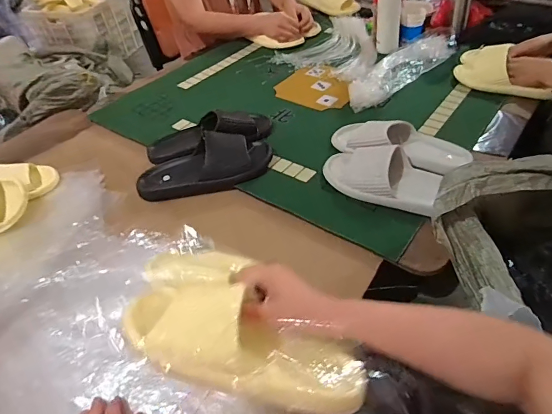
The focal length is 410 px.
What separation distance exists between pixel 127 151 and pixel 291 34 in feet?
2.100

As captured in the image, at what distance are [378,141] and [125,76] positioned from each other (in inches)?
85.76

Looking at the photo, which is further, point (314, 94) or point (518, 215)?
point (314, 94)

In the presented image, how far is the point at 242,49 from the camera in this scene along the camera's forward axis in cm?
130.0

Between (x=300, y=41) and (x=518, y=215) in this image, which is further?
(x=300, y=41)

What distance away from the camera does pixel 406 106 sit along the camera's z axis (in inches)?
38.79

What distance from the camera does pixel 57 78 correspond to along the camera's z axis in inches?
44.05

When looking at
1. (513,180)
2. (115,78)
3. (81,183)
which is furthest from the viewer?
(115,78)

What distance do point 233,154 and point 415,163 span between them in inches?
14.24

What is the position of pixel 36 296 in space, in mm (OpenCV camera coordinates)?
(-372, 139, 695)

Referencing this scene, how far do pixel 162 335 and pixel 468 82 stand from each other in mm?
950

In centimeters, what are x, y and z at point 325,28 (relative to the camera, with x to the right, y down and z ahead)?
(17.5, -62.0, 139.9)

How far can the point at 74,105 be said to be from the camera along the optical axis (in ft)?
3.831

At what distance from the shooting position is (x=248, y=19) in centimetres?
130.9

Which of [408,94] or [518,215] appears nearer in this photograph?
[518,215]

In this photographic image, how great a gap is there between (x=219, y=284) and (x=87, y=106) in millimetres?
903

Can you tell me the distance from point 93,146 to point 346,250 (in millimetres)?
651

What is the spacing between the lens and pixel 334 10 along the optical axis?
1452 millimetres

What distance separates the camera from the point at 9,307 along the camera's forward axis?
67.7 cm

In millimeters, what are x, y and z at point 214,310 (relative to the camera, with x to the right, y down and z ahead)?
(-61, 106, 440)

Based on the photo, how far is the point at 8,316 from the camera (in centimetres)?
66.3

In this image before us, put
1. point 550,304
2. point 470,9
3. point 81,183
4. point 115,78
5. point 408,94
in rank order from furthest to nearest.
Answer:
point 115,78 → point 470,9 → point 408,94 → point 81,183 → point 550,304

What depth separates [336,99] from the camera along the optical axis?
1.034 metres
